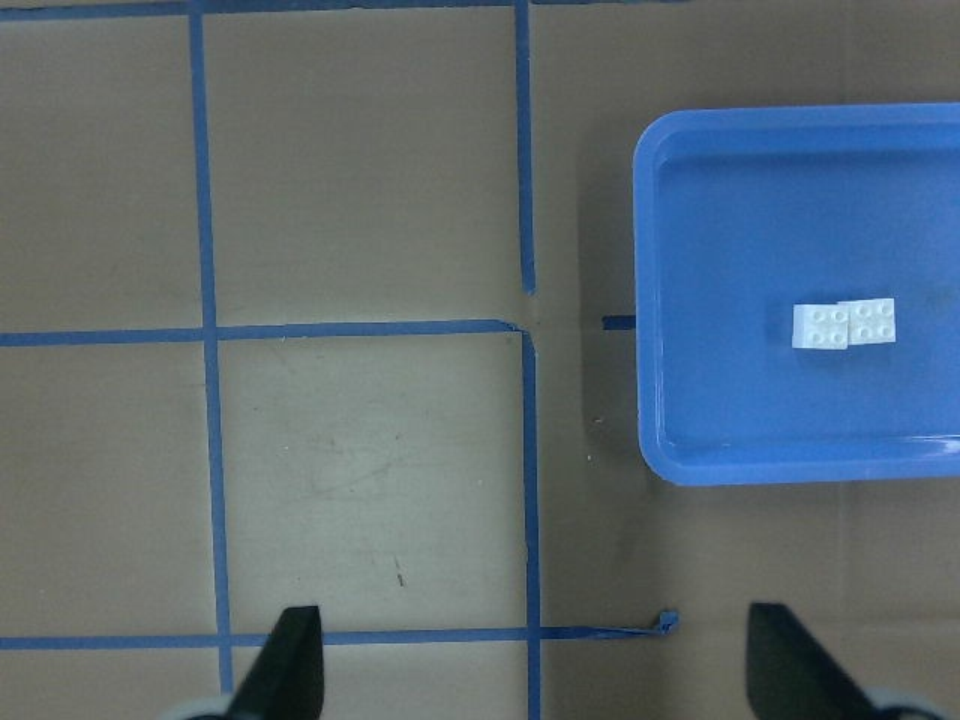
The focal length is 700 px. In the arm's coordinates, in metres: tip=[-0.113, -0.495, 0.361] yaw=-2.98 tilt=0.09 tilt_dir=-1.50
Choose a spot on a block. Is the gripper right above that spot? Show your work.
Block: pixel (818, 326)
Spot straight below the gripper: (500, 428)
Error right in the image ≈ 0.232 m
Error up in the image ≈ 0.072 m
Image right, in the arm's axes = (cos(yaw), sin(yaw)) = (cos(-2.98), sin(-2.98)) = (-0.987, -0.161)
Image up, in the arm's axes = (-sin(yaw), cos(yaw)) = (0.161, -0.987)
Move = error right × image right + error up × image up = 0.232 × (-0.987, -0.161) + 0.072 × (0.161, -0.987) = (-0.217, -0.108) m
Goal = tip + move = (-0.113, -0.495) + (-0.217, -0.108) = (-0.330, -0.603) m
Distance to move = √((-0.217)² + (-0.108)²) = 0.242 m
Lined up (within 0.02 m)? 0.242 ≥ 0.02, so no
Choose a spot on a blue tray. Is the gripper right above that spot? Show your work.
Blue tray: pixel (771, 209)
Spot straight below the gripper: (500, 428)
Error right in the image ≈ 0.205 m
Error up in the image ≈ 0.160 m
Image right, in the arm's axes = (cos(yaw), sin(yaw)) = (cos(-2.98), sin(-2.98)) = (-0.987, -0.161)
Image up, in the arm's axes = (-sin(yaw), cos(yaw)) = (0.161, -0.987)
Move = error right × image right + error up × image up = 0.205 × (-0.987, -0.161) + 0.160 × (0.161, -0.987) = (-0.177, -0.191) m
Goal = tip + move = (-0.113, -0.495) + (-0.177, -0.191) = (-0.290, -0.686) m
Distance to move = √((-0.177)² + (-0.191)²) = 0.260 m
Lined up (within 0.02 m)? 0.260 ≥ 0.02, so no
